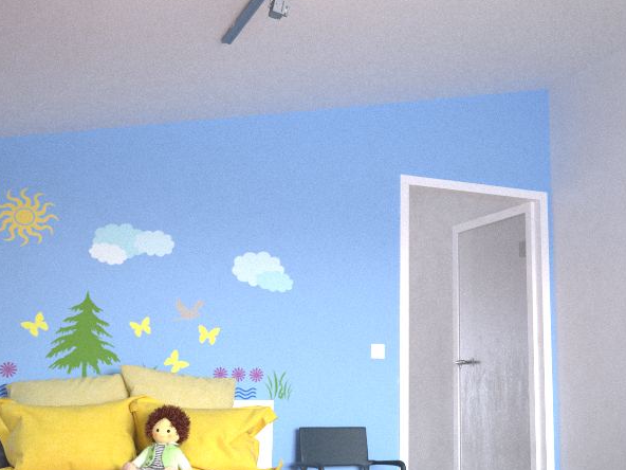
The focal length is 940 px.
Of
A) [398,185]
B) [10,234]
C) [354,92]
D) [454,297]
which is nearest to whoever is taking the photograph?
[10,234]

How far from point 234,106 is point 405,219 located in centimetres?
121

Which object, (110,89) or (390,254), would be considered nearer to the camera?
(110,89)

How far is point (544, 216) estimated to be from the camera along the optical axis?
5.80 m

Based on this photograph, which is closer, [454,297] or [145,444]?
[145,444]

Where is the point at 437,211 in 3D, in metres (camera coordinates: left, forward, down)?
(-0.98, 7.35, -0.19)

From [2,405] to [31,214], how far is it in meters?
1.05

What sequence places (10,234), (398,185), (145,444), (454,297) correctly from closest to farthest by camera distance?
(145,444) < (10,234) < (398,185) < (454,297)

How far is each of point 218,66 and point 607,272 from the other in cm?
253

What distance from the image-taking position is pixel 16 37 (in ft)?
11.4

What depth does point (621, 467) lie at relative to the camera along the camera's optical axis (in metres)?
5.01

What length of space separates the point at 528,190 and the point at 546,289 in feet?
2.08

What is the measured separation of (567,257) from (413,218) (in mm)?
2235

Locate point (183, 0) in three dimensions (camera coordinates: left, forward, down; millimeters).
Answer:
(460, 3403, -838)

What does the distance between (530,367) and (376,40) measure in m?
2.46

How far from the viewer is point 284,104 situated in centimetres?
514

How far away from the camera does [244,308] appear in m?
5.05

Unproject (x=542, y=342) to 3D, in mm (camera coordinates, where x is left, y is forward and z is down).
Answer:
(-1412, 5656, 660)

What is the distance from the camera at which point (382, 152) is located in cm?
549

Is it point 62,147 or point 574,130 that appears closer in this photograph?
point 62,147

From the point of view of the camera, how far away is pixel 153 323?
4871 mm

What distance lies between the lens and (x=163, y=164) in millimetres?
5028

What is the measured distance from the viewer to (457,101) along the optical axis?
18.8ft
